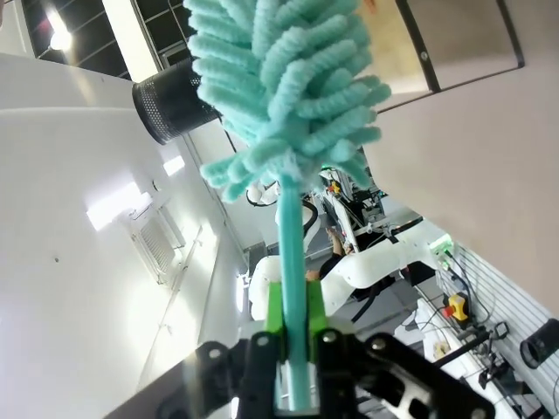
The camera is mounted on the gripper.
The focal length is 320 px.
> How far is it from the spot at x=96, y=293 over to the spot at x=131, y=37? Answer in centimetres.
552.5 centimetres
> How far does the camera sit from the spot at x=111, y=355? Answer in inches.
70.0 inches
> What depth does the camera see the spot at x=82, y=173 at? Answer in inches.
90.7 inches
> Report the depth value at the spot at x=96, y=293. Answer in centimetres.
193.5 centimetres
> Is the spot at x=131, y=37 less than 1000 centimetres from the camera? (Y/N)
Y
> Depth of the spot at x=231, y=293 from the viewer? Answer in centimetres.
493.8 centimetres
